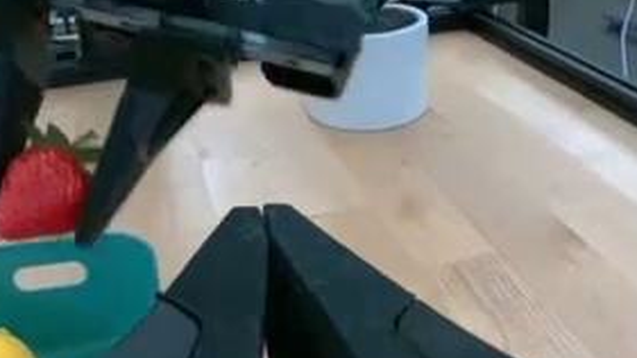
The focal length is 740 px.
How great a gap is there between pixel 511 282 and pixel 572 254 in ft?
0.144

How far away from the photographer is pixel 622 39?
283.2cm

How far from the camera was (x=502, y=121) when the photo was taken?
0.569m

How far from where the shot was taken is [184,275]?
80 millimetres

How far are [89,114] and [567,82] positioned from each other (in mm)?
391

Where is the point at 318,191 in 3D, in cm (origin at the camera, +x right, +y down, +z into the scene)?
(-0.2, 0.7, 48.2)

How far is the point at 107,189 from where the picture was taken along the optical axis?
23.9 cm

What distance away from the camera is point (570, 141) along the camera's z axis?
0.534 m

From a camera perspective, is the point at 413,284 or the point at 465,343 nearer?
the point at 465,343

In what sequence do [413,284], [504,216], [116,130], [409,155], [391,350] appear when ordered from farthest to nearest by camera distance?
[409,155] → [504,216] → [413,284] → [116,130] → [391,350]

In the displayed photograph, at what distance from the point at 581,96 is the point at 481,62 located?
106mm

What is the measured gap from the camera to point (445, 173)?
50.0 cm

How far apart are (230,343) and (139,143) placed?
184 millimetres

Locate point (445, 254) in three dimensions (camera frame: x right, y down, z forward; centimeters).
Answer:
(6.5, 3.9, 41.7)

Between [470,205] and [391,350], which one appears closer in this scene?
[391,350]

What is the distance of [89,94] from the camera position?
645 millimetres

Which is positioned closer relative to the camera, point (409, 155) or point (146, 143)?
point (146, 143)

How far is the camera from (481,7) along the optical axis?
2.476ft

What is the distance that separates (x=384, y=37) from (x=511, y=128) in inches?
4.40

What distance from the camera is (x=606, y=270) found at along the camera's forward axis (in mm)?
402

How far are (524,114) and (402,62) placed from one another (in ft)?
0.338

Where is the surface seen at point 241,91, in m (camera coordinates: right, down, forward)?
(-0.069, -0.078, 0.649)

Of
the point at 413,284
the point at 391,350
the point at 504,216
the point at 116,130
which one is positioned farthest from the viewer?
the point at 504,216
